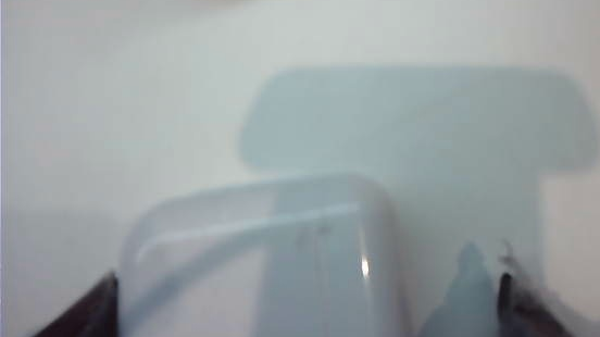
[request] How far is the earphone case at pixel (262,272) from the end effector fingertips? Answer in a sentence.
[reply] The separation between the fingertips and the earphone case at pixel (262,272) measures 11 millimetres.
